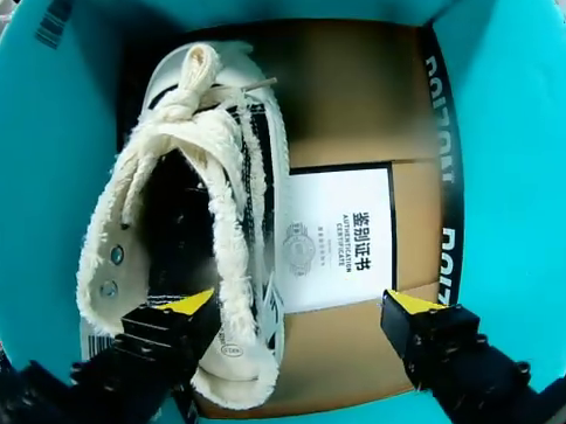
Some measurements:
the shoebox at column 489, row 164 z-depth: 124 millimetres
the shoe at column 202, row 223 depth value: 118 millimetres
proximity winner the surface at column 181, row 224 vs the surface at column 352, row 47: the surface at column 181, row 224
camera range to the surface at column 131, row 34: 138 millimetres
